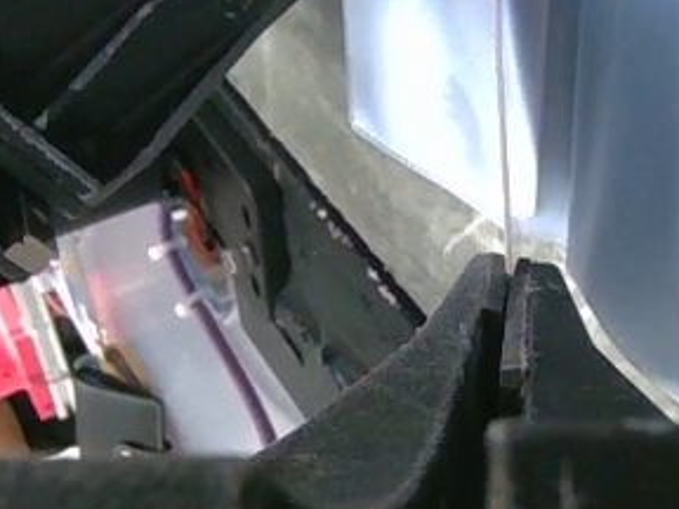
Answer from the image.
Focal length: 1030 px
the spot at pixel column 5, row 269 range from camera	9.1 inches.
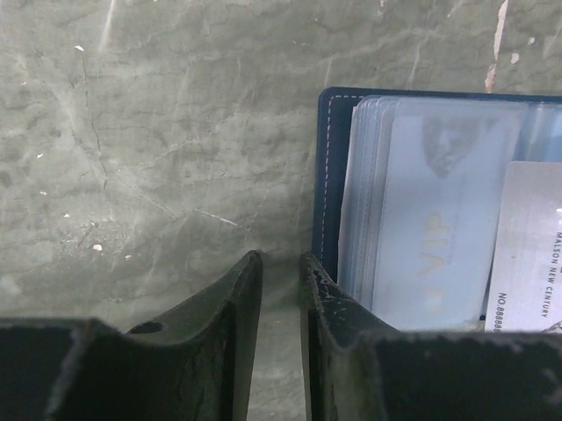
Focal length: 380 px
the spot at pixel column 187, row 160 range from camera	5.4 inches.
